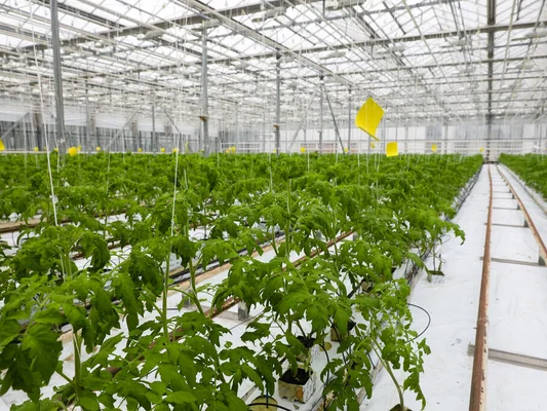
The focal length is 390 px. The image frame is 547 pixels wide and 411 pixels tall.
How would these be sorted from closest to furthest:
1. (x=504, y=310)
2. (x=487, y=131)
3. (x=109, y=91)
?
(x=504, y=310) < (x=109, y=91) < (x=487, y=131)

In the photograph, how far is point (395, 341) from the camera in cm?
199

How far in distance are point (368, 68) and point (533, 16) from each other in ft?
29.7

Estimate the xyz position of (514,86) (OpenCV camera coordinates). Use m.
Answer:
(12.19, -5.99, 19.47)

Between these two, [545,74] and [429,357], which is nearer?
[429,357]

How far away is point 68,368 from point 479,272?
4.55 metres

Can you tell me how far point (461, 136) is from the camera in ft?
122

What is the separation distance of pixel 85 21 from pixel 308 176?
39.9ft

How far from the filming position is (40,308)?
4.15ft

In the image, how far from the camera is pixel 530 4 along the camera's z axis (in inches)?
411

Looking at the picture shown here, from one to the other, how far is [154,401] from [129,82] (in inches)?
870

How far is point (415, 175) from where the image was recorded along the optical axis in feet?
16.6

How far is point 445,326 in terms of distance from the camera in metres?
3.48

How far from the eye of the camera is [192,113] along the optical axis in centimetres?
2992

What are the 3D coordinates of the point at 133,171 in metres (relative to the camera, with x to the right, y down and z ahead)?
(-2.37, -0.58, 6.72)

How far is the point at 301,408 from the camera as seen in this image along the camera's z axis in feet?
7.49

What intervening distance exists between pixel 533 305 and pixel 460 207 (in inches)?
236

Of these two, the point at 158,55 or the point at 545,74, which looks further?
the point at 545,74

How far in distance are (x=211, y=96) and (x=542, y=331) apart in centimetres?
2099

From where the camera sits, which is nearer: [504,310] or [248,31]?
[504,310]

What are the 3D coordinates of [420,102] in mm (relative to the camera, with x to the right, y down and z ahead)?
(10673, -7497, 28199)

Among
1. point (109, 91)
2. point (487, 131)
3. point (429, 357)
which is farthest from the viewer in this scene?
point (487, 131)

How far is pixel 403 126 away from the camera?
124 ft
